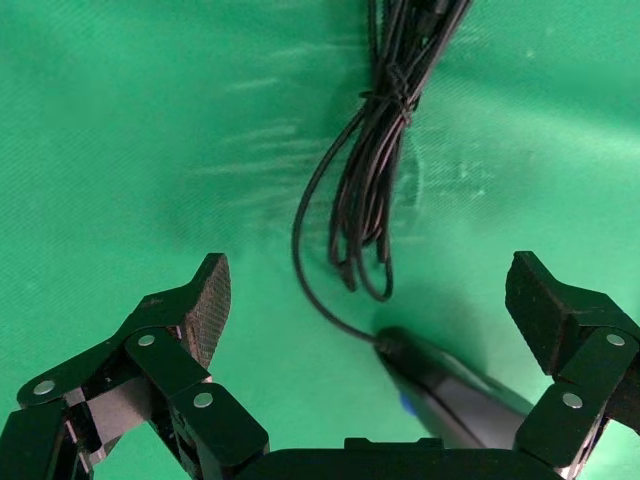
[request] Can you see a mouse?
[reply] Yes.
